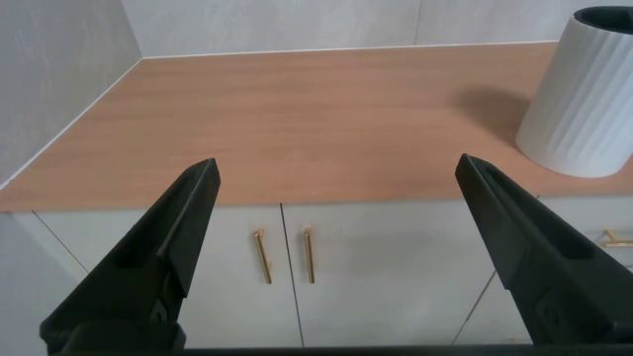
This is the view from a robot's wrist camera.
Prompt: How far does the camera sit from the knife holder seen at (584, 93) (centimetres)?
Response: 41.1

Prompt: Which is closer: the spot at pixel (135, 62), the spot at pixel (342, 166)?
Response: spot at pixel (342, 166)

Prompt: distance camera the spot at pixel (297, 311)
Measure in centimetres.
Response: 78.3

